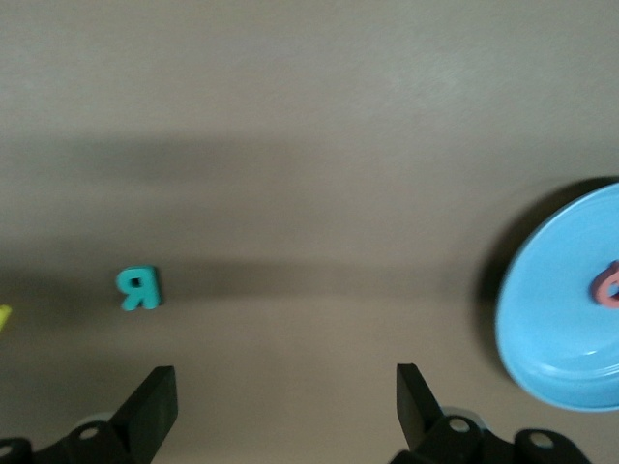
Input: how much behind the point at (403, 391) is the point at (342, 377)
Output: 18.4 cm
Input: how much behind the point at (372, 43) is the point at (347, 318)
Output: 5.8 cm
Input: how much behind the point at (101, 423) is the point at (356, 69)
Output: 14.2 cm
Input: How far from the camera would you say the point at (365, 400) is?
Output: 32.7 cm
